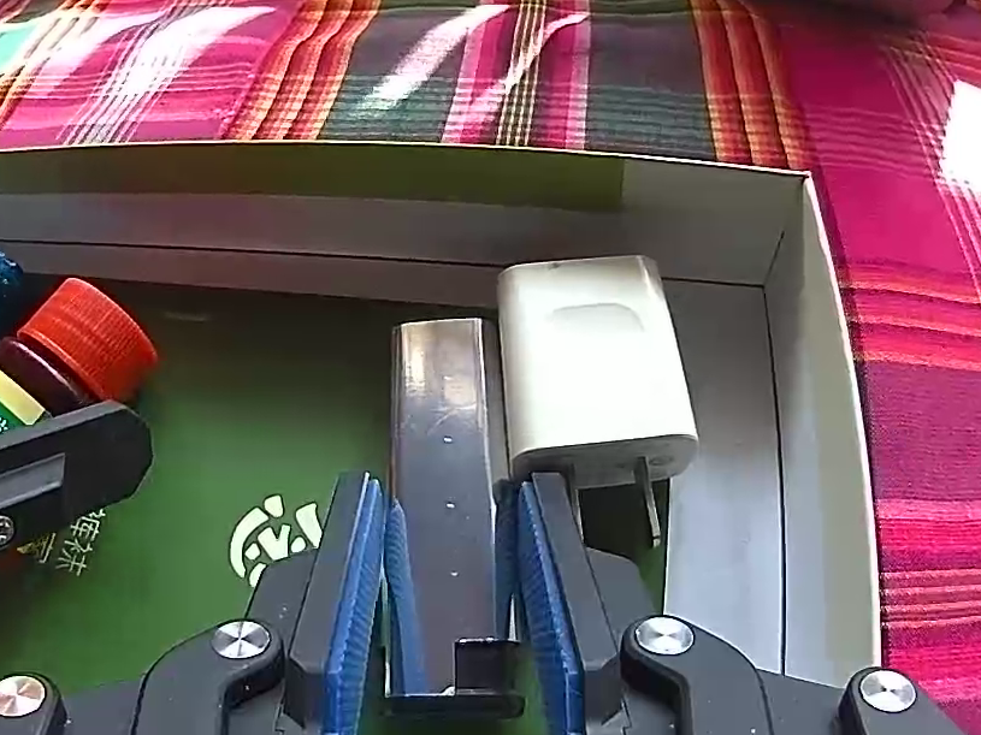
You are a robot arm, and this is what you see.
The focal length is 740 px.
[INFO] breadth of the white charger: 0.032 m
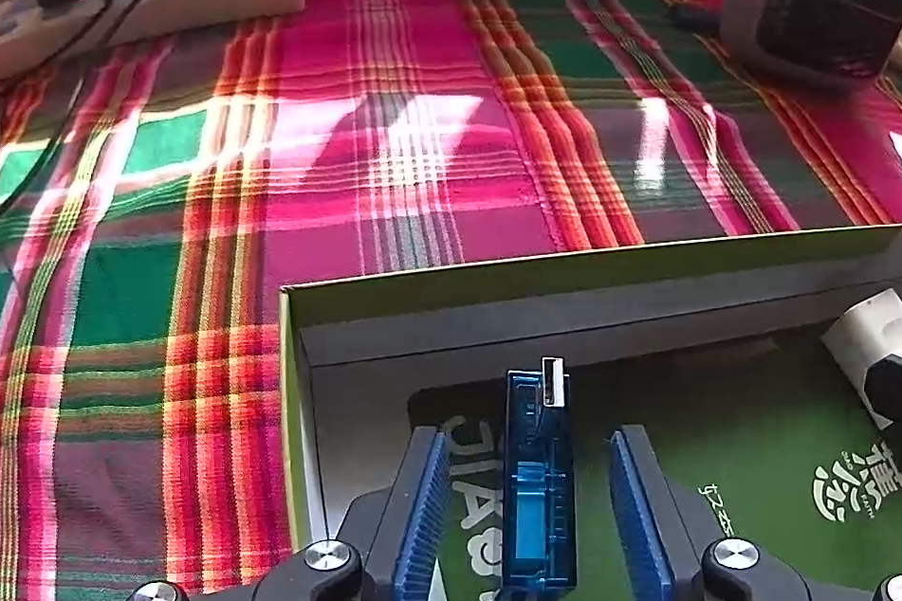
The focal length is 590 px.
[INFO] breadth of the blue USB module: 0.015 m
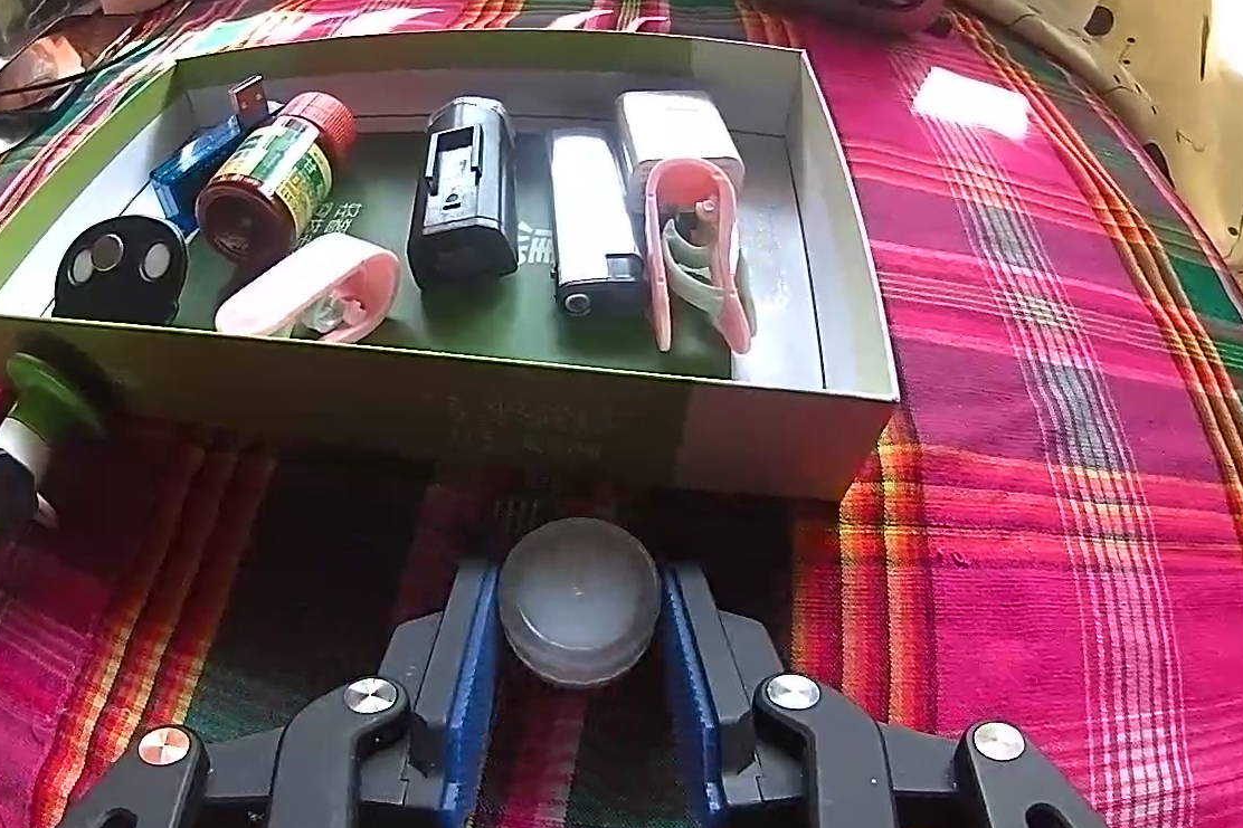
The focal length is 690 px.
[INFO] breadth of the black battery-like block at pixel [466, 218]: 0.026 m
